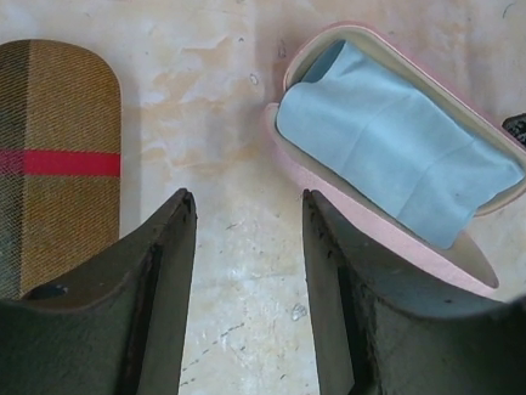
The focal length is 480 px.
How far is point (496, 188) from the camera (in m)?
0.26
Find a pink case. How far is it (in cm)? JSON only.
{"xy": [461, 265], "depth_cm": 25.9}
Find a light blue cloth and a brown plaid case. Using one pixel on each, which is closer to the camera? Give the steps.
Light blue cloth: at (355, 116), depth ≈ 25.4 cm
Brown plaid case: at (41, 164), depth ≈ 18.3 cm
Comparison: 18.3 < 25.4
Answer: brown plaid case
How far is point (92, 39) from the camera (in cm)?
23.2
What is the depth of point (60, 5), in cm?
22.8
